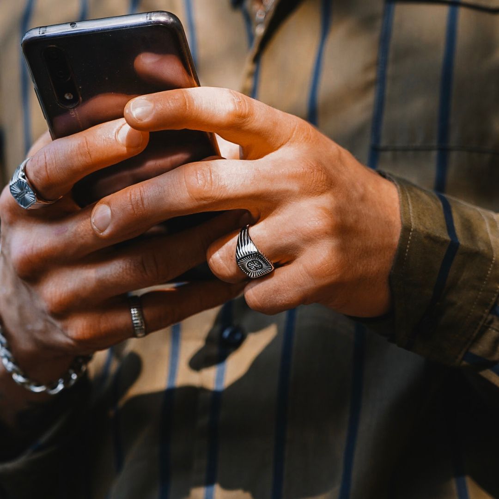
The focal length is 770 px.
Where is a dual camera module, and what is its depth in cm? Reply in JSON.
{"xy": [61, 76], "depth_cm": 35.1}
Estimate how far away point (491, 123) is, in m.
0.47
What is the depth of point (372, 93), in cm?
49.7
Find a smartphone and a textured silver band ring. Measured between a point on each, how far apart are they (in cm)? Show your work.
Smartphone: pixel (105, 88), depth ≈ 35.4 cm
Textured silver band ring: pixel (251, 256), depth ≈ 36.1 cm
Offset in the image plane ≈ 10.3 cm
Depth offset = 36.1 - 35.4 = 0.7 cm
Distance = √(offset in the image plane² + depth offset²) = √(10.3² + 0.7²) = 10.3 cm
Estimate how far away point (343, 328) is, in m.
0.48
